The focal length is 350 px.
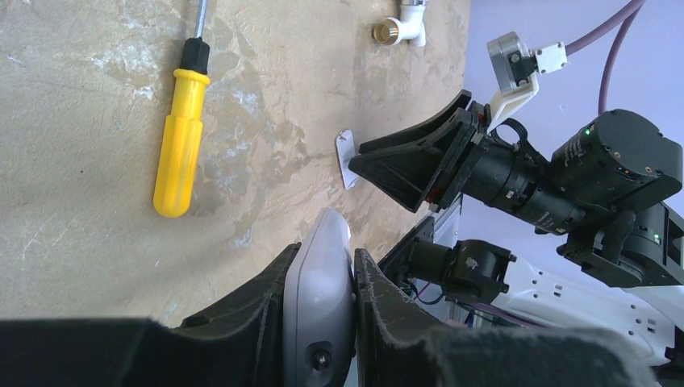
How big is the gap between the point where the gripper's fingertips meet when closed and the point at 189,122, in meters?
0.109

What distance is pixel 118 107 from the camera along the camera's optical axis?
17.2 centimetres

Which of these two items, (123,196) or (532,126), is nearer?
(123,196)

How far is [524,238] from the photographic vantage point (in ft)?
2.476

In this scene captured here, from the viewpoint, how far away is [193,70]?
18.5cm

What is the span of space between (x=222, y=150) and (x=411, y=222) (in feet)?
1.293

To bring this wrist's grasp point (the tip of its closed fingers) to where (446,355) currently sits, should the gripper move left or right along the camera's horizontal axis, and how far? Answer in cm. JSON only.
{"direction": "right", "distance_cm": 1.7}

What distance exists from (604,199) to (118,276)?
0.335 m

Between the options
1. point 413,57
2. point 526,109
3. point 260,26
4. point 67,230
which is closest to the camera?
point 67,230

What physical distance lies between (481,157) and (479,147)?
11 mm

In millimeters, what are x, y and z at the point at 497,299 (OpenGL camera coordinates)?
(201, -138, -462)

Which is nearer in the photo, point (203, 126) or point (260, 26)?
point (203, 126)

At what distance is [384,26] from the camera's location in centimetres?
34.4

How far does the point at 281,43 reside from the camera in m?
0.255

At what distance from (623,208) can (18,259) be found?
1.255 feet

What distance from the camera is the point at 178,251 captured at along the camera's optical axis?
0.216 metres

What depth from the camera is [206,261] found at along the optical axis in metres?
0.235

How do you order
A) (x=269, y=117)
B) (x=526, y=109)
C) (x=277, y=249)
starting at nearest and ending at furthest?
(x=269, y=117) < (x=277, y=249) < (x=526, y=109)

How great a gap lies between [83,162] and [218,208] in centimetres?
8.6

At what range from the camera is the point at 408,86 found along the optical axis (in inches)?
17.88

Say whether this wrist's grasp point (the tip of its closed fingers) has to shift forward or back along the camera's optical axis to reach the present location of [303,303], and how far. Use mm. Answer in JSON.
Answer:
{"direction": "back", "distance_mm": 56}

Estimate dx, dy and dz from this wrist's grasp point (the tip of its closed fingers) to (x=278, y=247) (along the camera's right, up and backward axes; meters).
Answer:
(-0.051, -0.019, -0.149)

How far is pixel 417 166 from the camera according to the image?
314 millimetres

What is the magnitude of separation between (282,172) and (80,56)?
5.96 inches

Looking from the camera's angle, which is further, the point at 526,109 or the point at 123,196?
the point at 526,109

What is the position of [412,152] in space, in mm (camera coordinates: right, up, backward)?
(58, 39, -308)

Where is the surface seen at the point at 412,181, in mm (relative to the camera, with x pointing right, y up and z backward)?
(61, 14, -324)
